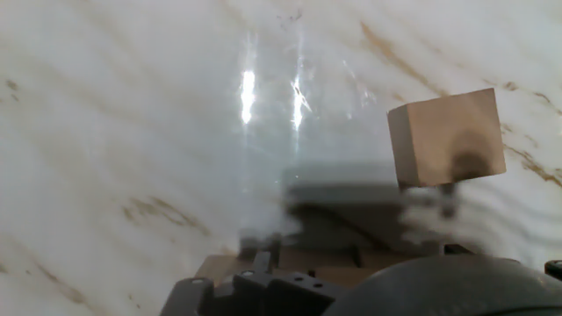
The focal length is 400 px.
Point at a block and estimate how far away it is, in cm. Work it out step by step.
Pixel: (445, 132)
Edges: (439, 98), (454, 182)
Size in the image = sqrt((454 - 439)^2 + (182 - 98)^2) = 85 px
Actual size ≈ 5.7 cm
Distance = focal length * actual size / size in the image = 400 * 5.7 / 85 = 26.8 cm
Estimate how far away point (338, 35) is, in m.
0.325
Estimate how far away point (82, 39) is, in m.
0.329
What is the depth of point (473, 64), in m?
0.324
